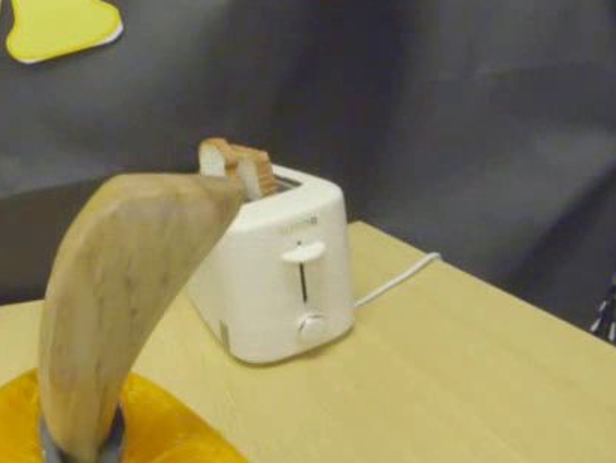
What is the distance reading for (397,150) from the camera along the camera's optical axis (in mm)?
682

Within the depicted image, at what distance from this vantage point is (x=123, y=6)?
49.6 centimetres

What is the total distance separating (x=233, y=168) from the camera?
0.451 metres

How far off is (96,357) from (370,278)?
531 millimetres

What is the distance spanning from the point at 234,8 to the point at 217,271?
0.346 metres

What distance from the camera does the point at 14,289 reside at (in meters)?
0.594

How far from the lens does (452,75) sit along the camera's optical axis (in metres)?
0.655

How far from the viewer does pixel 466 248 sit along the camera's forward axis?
2.473 feet

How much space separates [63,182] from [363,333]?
0.409 m

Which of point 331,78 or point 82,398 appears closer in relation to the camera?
point 82,398

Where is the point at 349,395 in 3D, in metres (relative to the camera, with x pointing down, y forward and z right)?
(0.152, 0.401, 0.048)

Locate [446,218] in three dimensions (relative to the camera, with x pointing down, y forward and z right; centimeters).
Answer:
(-1.6, 73.5, 21.8)

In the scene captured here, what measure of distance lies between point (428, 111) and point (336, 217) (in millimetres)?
331

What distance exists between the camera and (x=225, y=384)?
0.428m

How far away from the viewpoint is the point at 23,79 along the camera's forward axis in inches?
19.47

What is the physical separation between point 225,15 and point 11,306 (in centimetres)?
53.1

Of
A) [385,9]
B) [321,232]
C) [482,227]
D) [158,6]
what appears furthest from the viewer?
[482,227]

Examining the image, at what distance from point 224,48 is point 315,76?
122mm

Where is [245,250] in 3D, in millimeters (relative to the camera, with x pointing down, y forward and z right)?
(16, 396, -50)

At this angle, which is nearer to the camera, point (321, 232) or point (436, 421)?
point (436, 421)

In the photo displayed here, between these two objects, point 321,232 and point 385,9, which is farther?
point 385,9

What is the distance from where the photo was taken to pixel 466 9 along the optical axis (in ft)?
2.045

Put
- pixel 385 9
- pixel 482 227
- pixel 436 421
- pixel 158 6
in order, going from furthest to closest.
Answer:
1. pixel 482 227
2. pixel 385 9
3. pixel 158 6
4. pixel 436 421
